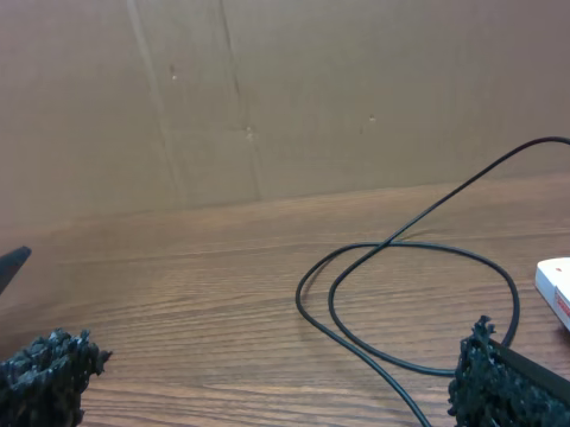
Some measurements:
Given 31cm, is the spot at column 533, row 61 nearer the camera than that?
No.

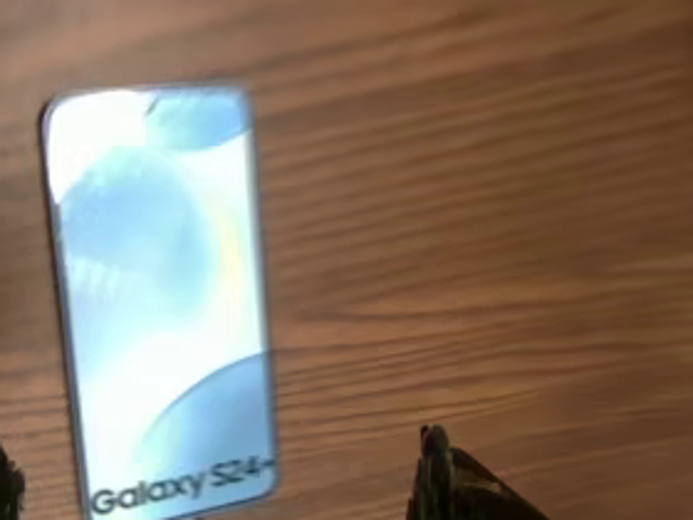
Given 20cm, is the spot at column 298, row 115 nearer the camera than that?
No.

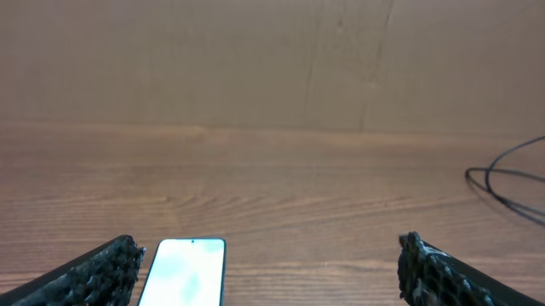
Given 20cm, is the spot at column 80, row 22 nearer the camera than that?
No.

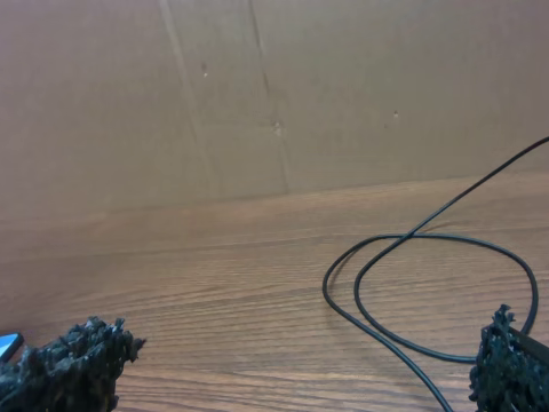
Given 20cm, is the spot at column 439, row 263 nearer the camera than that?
No.

